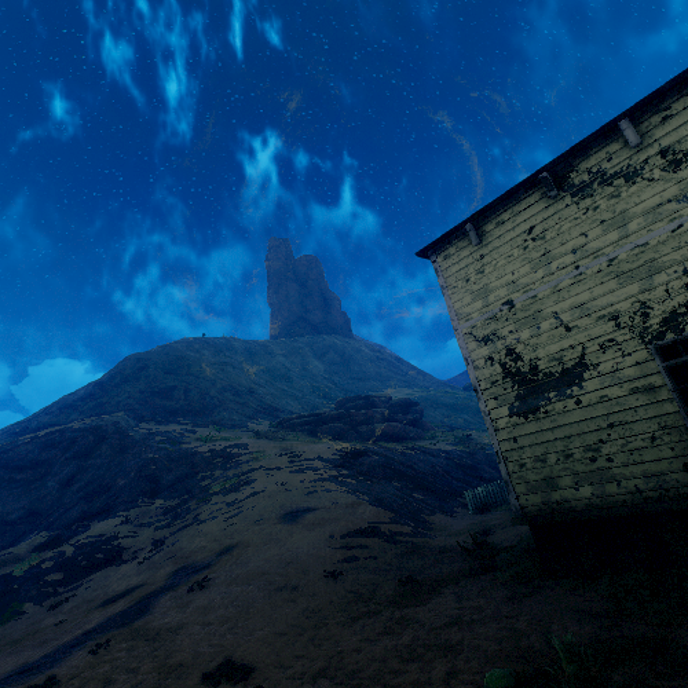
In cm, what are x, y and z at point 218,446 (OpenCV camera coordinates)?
(-771, 622, 2707)

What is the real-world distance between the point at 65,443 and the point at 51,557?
40.9 feet

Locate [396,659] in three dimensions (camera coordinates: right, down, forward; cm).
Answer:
(72, 432, 628)

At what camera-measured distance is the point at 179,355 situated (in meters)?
49.5

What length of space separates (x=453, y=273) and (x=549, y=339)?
8.72ft

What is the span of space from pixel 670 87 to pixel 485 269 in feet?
13.8

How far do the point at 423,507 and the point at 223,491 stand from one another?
9033 mm

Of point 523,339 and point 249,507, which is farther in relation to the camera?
point 249,507

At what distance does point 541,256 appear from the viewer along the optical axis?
8.67m

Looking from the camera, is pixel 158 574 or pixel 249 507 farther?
pixel 249 507

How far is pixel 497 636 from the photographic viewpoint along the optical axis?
20.7ft

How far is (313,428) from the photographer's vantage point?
114 ft

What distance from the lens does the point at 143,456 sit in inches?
1055

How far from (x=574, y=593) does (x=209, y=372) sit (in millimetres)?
43953

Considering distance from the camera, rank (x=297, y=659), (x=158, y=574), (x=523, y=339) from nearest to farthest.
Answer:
(x=297, y=659) → (x=523, y=339) → (x=158, y=574)

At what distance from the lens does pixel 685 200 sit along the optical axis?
6.98 m

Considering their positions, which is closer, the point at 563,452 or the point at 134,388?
the point at 563,452

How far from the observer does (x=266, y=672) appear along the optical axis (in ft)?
22.3

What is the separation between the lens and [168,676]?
7.24 metres

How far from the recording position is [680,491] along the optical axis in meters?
7.00

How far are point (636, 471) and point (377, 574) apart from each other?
652 cm

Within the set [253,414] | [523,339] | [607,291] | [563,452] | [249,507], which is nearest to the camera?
[607,291]

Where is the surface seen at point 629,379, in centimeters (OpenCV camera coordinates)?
(478, 58, 751)
